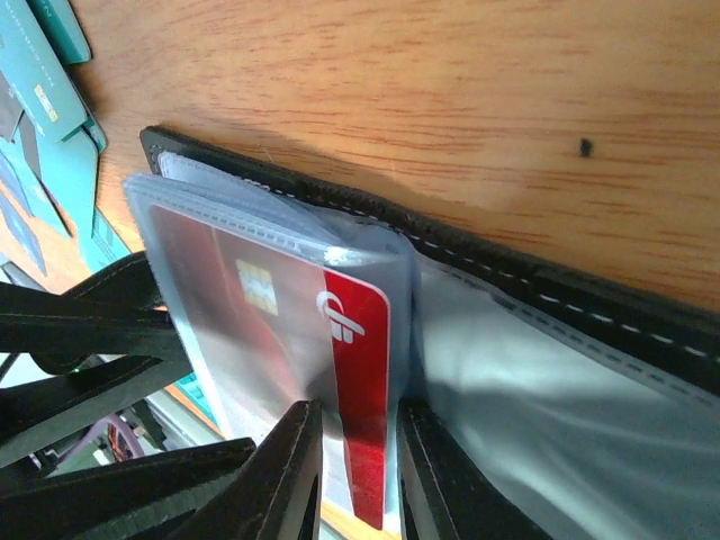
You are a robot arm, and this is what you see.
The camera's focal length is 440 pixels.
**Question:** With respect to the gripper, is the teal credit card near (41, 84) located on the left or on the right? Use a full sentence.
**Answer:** The teal credit card near (41, 84) lies to the gripper's left.

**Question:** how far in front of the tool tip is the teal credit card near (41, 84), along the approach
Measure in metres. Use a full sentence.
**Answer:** The along-axis distance from the fingertips to the teal credit card near (41, 84) works out to 0.072 metres.

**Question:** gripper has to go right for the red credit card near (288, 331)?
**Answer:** No

